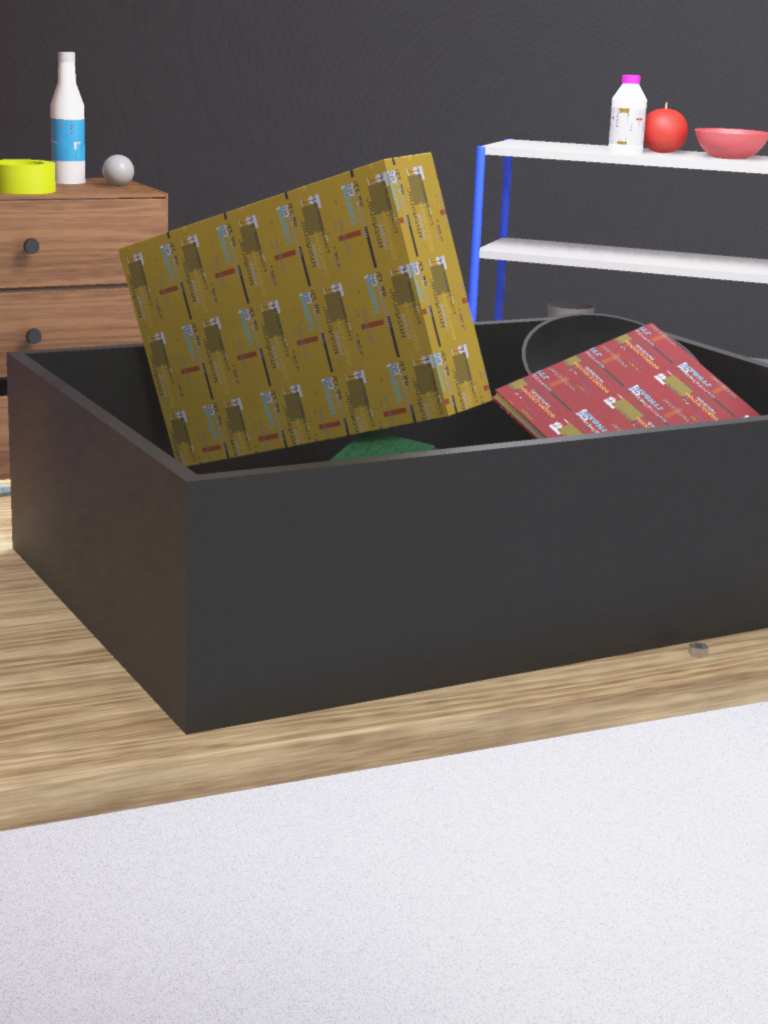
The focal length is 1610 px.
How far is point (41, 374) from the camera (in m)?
1.248
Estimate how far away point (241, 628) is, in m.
1.035
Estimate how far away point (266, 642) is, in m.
1.047
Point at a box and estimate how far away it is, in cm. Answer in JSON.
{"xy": [308, 315], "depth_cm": 122.0}
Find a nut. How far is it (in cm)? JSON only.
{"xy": [698, 650], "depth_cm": 119.6}
